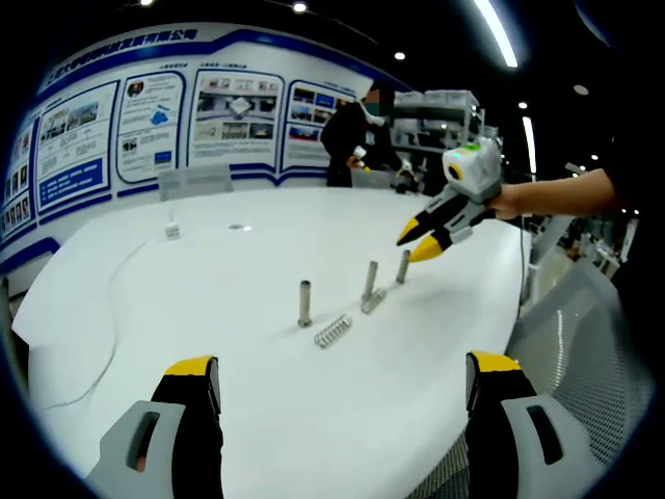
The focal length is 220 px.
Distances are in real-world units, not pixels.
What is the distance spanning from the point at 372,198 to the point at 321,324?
3.357ft

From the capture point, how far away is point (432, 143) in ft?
6.915

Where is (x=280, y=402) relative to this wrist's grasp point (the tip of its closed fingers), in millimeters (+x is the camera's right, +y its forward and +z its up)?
(-55, 39, -70)

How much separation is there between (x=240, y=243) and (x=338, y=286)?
247 millimetres

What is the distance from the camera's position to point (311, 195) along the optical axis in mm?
1025

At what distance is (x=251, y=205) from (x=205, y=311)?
596 mm

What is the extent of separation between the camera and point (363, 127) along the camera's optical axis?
133.7cm

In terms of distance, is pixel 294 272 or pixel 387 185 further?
pixel 387 185

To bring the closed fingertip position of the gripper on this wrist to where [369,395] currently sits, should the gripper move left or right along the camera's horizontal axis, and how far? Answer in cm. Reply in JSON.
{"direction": "right", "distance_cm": 2.4}

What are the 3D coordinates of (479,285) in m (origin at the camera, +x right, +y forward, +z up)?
(0.288, 0.384, -0.063)

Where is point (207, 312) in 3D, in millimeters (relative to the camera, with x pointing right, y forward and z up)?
(-171, 241, -75)

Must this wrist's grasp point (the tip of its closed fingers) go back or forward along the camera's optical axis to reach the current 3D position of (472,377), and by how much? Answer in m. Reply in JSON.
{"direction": "back", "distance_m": 0.038}

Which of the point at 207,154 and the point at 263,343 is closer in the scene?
the point at 263,343

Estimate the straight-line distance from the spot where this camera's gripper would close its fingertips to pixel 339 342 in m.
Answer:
0.124

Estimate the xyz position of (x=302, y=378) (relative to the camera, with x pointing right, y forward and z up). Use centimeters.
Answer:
(-3.5, 18.3, -11.8)

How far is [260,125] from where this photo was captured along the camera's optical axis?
188.6cm

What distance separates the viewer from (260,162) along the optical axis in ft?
6.838

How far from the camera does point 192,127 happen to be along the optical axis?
4.787 feet

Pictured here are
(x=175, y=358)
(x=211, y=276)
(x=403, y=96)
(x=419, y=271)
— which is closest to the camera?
(x=175, y=358)

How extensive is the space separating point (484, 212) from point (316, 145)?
8.274 feet

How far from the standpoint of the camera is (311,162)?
2.464m

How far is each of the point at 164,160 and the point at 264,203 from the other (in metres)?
1.607

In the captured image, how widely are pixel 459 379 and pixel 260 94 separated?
2.528 metres

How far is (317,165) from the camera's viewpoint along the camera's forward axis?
8.309 feet

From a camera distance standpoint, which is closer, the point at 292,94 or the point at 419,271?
the point at 419,271

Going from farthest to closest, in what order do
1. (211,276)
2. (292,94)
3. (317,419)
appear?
(292,94)
(211,276)
(317,419)

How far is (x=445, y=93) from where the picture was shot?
184.6cm
